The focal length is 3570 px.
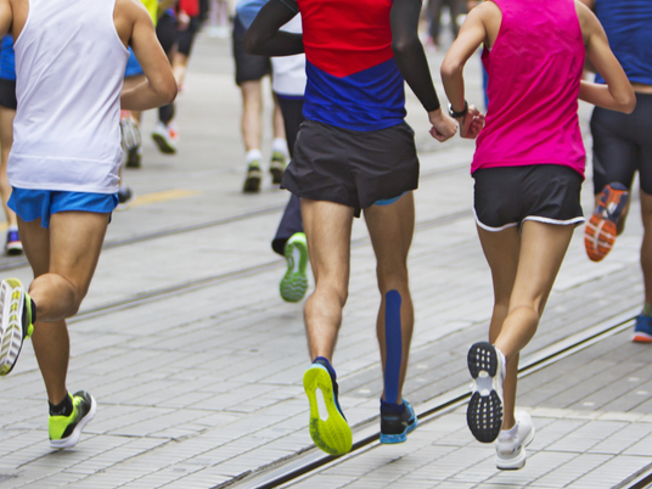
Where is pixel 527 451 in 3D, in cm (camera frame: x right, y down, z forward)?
(67, 69, 1194)

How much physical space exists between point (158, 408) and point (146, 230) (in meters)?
8.71

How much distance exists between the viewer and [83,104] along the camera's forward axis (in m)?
11.5

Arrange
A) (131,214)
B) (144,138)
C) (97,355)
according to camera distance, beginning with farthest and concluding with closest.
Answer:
1. (144,138)
2. (131,214)
3. (97,355)

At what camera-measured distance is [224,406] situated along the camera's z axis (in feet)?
43.2

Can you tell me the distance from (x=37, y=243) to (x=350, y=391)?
232 centimetres

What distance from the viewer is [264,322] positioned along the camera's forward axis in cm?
1658

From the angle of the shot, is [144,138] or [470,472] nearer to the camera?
[470,472]

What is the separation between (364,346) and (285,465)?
3.96 meters

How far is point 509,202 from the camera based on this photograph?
1133 centimetres

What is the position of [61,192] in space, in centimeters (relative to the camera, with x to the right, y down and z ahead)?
(-85, -17, 1148)

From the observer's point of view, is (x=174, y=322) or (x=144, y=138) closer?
(x=174, y=322)

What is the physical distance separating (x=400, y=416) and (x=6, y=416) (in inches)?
68.9

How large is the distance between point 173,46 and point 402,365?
1609 cm

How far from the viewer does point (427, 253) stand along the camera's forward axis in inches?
811

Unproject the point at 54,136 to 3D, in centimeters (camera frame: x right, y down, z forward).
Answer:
(-88, -35, 1146)

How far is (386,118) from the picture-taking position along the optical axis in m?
11.6

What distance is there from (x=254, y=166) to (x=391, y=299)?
44.0 feet

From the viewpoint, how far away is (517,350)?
436 inches

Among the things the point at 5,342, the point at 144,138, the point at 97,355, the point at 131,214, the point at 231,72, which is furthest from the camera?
the point at 231,72

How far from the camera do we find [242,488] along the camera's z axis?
10971 millimetres

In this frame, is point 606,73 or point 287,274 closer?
point 606,73

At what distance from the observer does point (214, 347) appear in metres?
15.4
